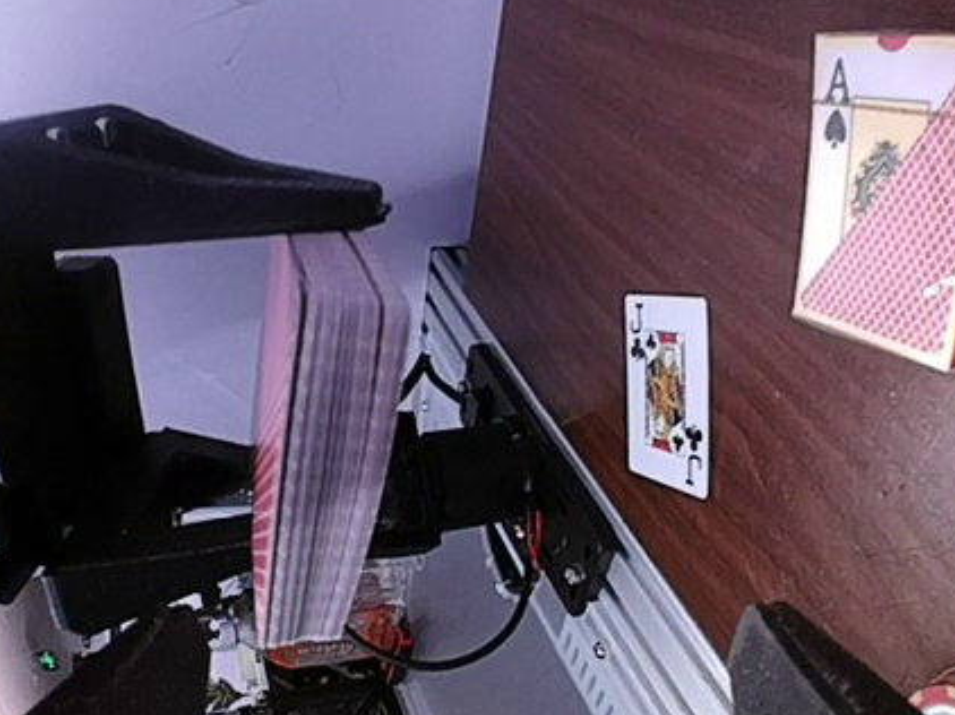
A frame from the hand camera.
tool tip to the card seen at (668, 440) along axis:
8 in
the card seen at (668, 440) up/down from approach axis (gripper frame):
down 5 in
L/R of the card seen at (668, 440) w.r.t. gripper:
right
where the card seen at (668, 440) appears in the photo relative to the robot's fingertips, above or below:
above
